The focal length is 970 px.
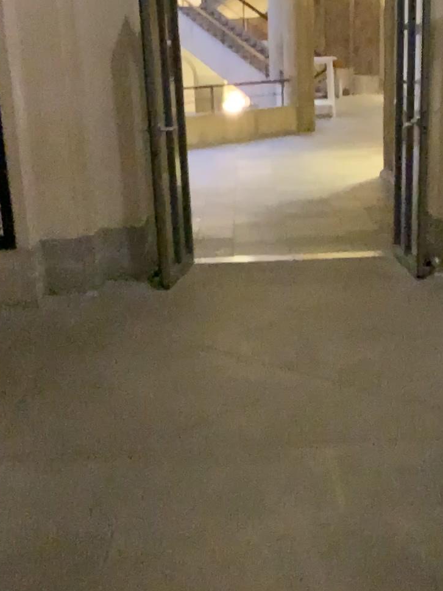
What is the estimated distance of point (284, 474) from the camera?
364 centimetres

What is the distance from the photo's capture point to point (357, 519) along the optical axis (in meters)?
3.26

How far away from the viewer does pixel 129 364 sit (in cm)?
494

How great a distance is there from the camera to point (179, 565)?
119 inches

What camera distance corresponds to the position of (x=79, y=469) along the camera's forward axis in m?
3.77

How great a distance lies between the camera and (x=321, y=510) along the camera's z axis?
3339 mm
